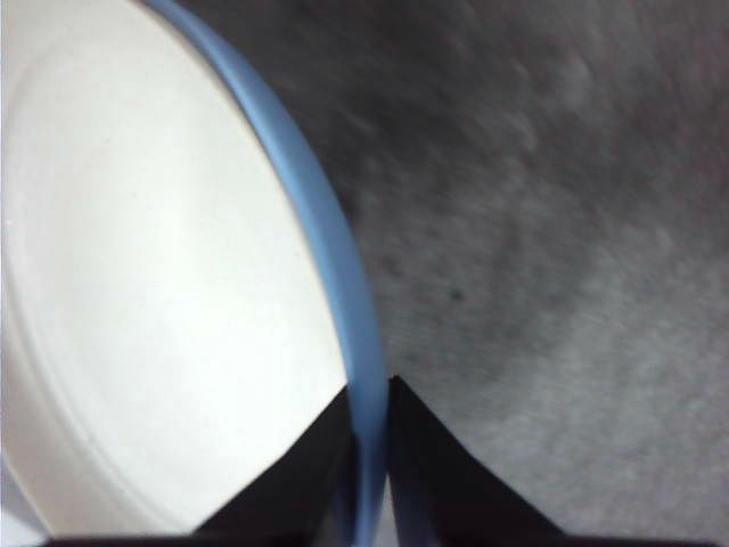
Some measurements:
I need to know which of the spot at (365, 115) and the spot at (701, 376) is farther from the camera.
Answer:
the spot at (365, 115)
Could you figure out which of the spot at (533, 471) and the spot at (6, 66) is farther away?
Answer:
the spot at (533, 471)
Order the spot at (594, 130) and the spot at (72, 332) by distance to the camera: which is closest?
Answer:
the spot at (594, 130)
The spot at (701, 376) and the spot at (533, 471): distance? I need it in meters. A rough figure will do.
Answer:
0.07 metres
